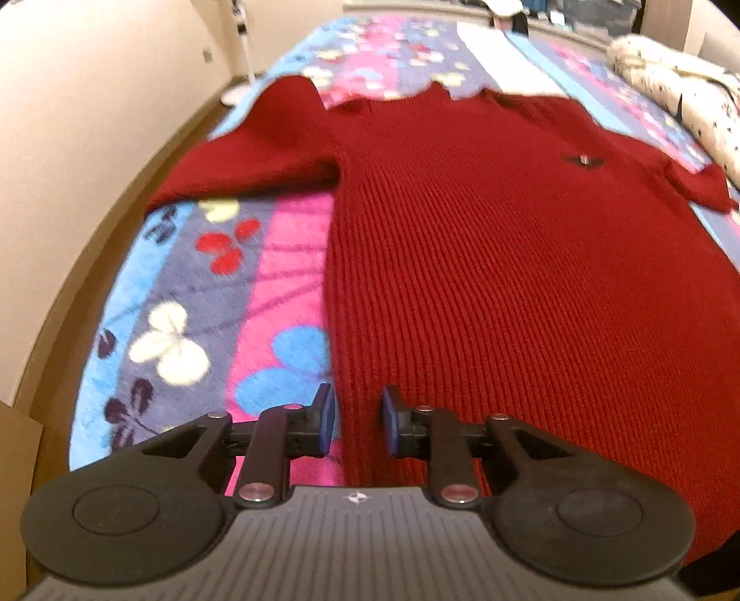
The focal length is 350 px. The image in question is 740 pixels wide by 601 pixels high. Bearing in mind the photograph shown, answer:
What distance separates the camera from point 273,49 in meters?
1.575

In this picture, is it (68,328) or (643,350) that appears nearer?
(643,350)

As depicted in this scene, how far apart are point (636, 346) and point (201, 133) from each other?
1.852m

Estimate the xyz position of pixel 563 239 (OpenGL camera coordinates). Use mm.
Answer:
(156, 54, -228)

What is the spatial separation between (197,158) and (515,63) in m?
0.766

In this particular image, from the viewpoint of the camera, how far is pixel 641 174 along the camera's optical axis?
0.939 feet

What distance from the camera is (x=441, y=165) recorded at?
0.931 ft

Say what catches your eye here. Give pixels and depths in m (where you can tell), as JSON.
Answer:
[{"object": "small dark emblem", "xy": [583, 159], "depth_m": 0.301}, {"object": "beige wall", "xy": [69, 162]}, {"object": "dark red knitted sweater", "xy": [508, 277], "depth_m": 0.208}]

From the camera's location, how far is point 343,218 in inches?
9.72

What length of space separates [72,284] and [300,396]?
3.847ft

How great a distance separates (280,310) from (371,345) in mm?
76

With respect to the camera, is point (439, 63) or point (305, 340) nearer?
point (305, 340)

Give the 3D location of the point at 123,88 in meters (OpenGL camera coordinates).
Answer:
(-0.945, 0.879, -0.912)

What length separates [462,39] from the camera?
2.518 ft

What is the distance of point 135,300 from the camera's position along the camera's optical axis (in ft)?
0.775

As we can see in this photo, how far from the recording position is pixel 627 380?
15.7 centimetres

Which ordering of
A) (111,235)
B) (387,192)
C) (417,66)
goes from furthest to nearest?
(111,235) → (417,66) → (387,192)

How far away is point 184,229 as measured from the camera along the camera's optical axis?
0.275 meters
